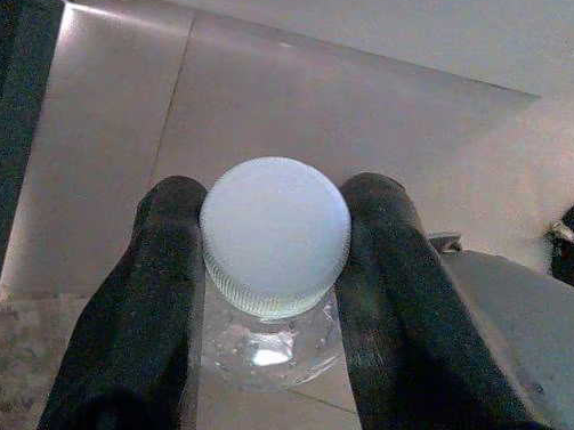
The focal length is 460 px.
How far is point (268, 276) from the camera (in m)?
0.081
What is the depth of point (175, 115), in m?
0.668
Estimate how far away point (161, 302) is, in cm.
6.3
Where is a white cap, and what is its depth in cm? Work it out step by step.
Pixel: (274, 217)
Opposite edges: (275, 157), (275, 317)
Size in pixels = 317 - 157 = 160 px
Real size ≈ 3.1 cm
Distance = focal length · real size / size in pixels = 460 · 3.1 / 160 = 8.9 cm
